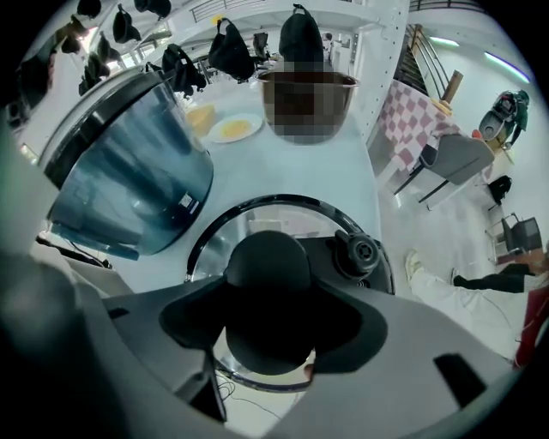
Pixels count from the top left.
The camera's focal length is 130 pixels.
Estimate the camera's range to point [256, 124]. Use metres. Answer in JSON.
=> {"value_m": 0.307}
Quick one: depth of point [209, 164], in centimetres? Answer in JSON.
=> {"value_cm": 22.0}
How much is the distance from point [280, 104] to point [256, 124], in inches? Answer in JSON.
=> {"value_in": 5.3}
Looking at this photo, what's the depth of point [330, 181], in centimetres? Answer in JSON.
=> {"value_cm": 21.9}
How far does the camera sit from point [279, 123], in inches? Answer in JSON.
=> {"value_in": 9.5}
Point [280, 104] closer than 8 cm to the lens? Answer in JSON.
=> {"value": false}
